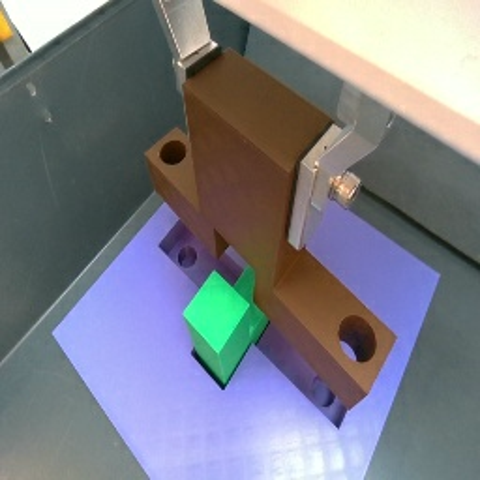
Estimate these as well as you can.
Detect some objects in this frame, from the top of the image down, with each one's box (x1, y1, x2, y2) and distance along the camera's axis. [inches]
1. purple square board: [54, 204, 439, 480], 9.0 in
2. green block: [234, 266, 268, 343], 8.7 in
3. green block: [184, 272, 251, 384], 7.0 in

